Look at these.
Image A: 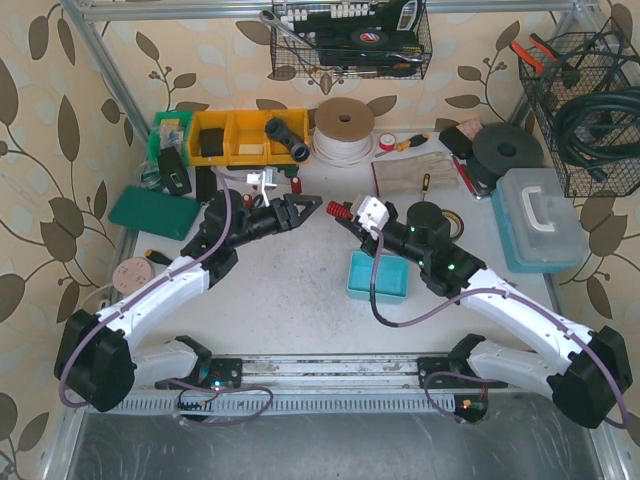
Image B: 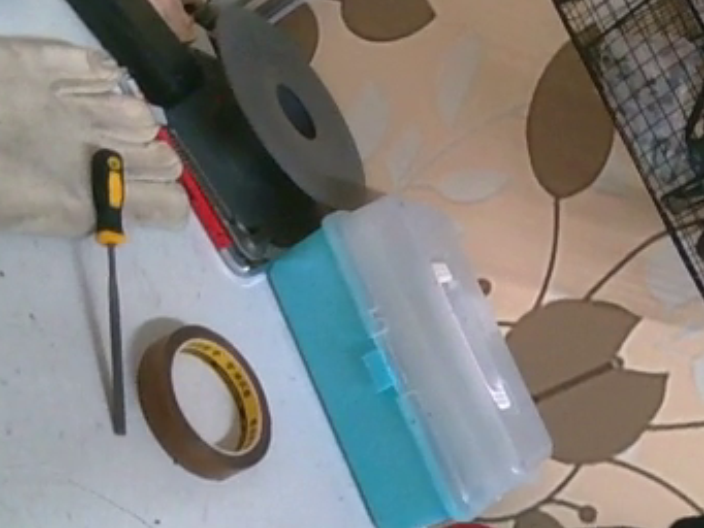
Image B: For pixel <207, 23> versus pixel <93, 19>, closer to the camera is pixel <93, 19>.
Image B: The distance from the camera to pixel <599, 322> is 0.679 metres.
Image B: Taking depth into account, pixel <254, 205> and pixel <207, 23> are 0.229 metres apart.
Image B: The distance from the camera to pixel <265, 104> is 0.673 metres.
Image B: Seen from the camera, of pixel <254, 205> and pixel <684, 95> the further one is pixel <254, 205>.
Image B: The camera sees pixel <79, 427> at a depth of 0.435 metres.
